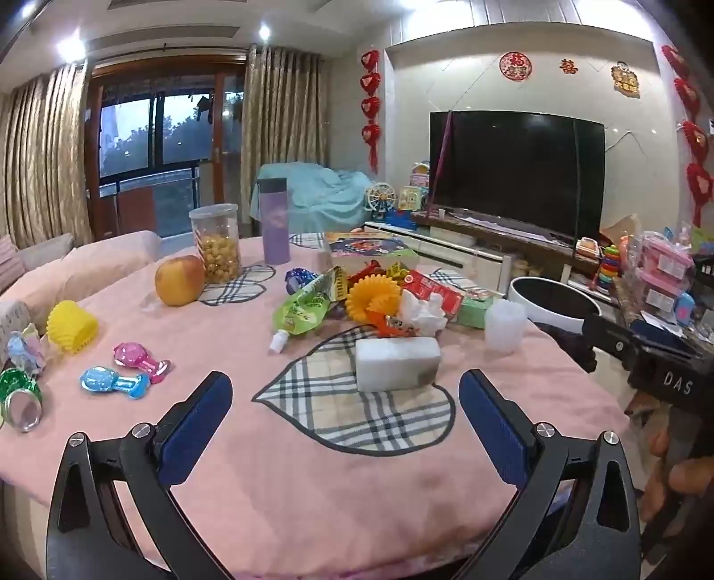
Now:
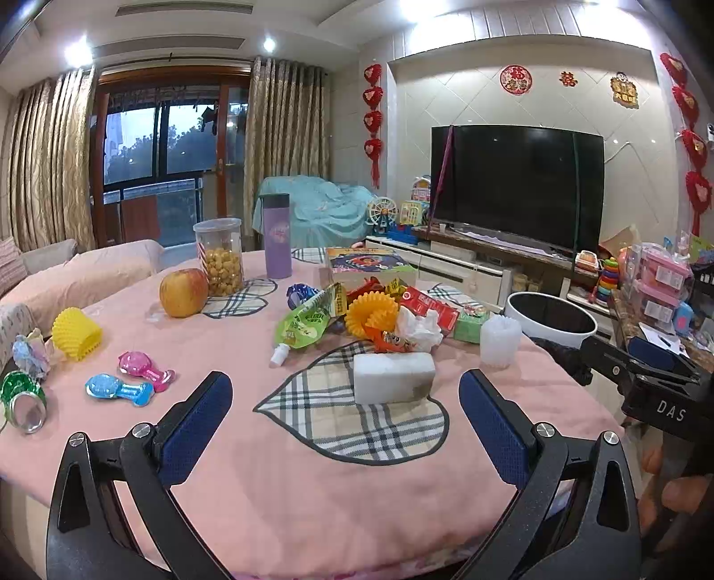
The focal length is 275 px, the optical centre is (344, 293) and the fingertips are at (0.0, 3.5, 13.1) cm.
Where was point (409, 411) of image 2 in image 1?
[414, 398]
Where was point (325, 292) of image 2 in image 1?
[325, 276]
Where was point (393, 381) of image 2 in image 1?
[397, 367]
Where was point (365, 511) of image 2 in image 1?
[370, 505]
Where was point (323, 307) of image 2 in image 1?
[322, 292]
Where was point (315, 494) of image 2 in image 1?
[317, 488]
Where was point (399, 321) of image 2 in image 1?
[401, 306]
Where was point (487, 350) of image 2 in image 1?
[492, 335]
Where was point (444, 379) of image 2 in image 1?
[449, 366]
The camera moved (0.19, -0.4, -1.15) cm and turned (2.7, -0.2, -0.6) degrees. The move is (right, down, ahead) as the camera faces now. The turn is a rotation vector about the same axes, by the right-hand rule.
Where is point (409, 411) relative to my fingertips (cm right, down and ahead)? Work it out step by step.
In image 1: (414, 398)
Lens distortion: small
With the camera's turn undone = (414, 398) rotated by (-2.7, 0.2, 0.6) degrees = (415, 414)
Disparity in x = 415 − 409 = 6 px, too small to triangulate
Depth by eye ≈ 24.7 cm
Right of the camera ≈ 6.4 cm
Down from the camera ≈ 11.5 cm
Offset = (right, down, depth) − fingertips = (6.4, 11.5, 24.7) − (0.0, 3.5, 13.1) = (6.4, 8.0, 11.6) cm
Is that point where the fingertips would close? no
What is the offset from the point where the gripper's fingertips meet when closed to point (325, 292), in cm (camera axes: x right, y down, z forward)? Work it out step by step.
In image 1: (325, 276)
Lens distortion: small
With the camera's turn undone = (325, 276) rotated by (-2.7, 0.2, 0.6) degrees = (326, 289)
Disparity in y = 289 − 292 = -3 px, too small to triangulate
Depth by eye ≈ 36.4 cm
Right of the camera = (x − centre x) × depth ÷ focal length = (325 − 344) × 36.4 ÷ 275 = -2.5 cm
Down from the camera = (y − centre y) × depth ÷ focal length = (292 − 293) × 36.4 ÷ 275 = -0.1 cm
Offset = (right, down, depth) − fingertips = (-2.5, -0.1, 36.4) − (0.0, 3.5, 13.1) = (-2.5, -3.6, 23.3) cm
Is that point where the fingertips would close? no
